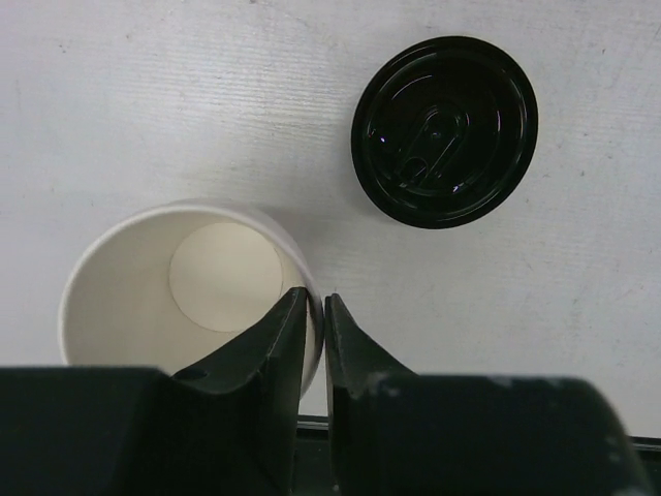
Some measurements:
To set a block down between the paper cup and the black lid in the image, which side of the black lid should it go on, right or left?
left
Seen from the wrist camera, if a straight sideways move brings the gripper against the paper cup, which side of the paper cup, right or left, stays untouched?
left
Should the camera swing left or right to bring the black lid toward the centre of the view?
right
